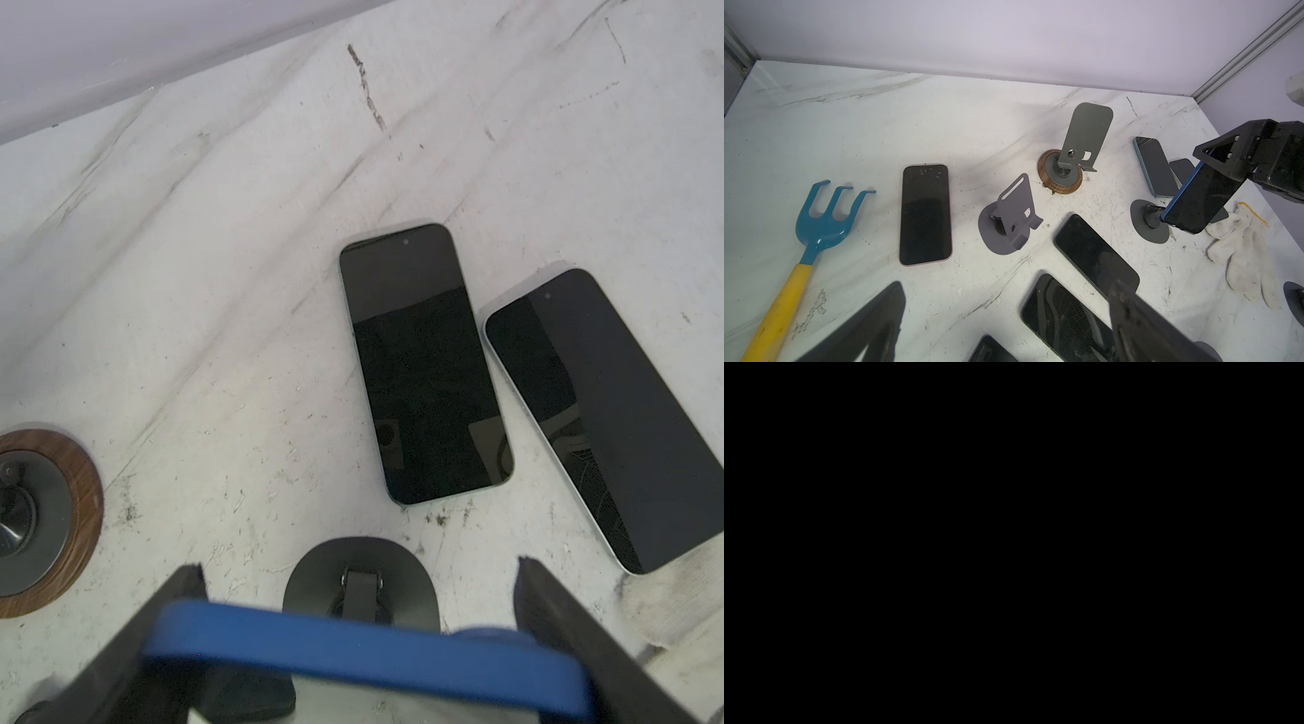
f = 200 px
<question>How far ahead of the fingertips, along the gripper's axis, is the blue rake near column 821, row 219?</question>
<answer>15.4 cm</answer>
<question>After going 20 cm forward, am I still short of the dark phone stand near column 1148, row 221?</question>
<answer>yes</answer>
<question>Must the end effector translate rightward to align with the dark phone stand near column 1148, row 221?</question>
<answer>yes</answer>
<question>Find the left/right offset of the blue rake near column 821, row 219 relative to the tips of the gripper.</question>
<answer>24.8 cm to the left</answer>
